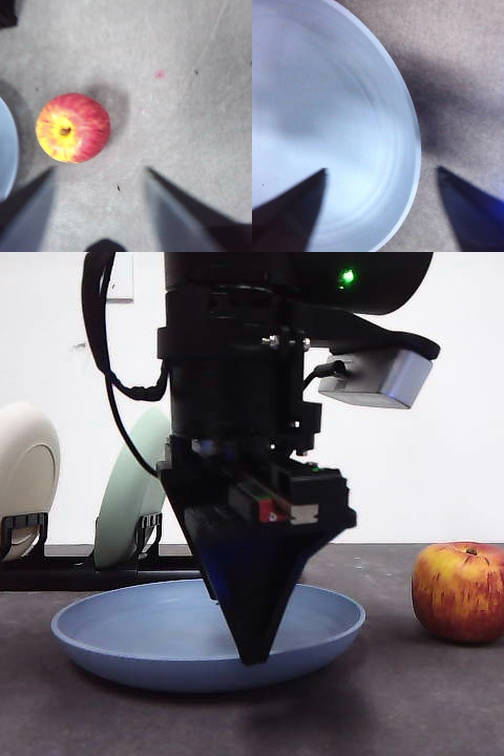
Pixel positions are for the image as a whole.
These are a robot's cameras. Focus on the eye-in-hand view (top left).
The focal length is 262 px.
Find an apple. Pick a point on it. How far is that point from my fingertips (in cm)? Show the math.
Where the fingertips would meet: pixel (101, 172), depth ≈ 13.4 cm
Apple: pixel (74, 127), depth ≈ 25.1 cm
Ahead = object depth - fingertip depth = 25.1 - 13.4 = 11.7 cm
Right of the fingertips ≈ -2.6 cm
Down from the fingertips ≈ -2.0 cm
Distance = √(ahead² + right² + down²) = √(11.7² + (-2.6)² + (-2.0)²) = 12.2 cm
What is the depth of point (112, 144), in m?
0.300
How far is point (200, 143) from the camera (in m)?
0.266
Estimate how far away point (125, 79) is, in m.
0.304
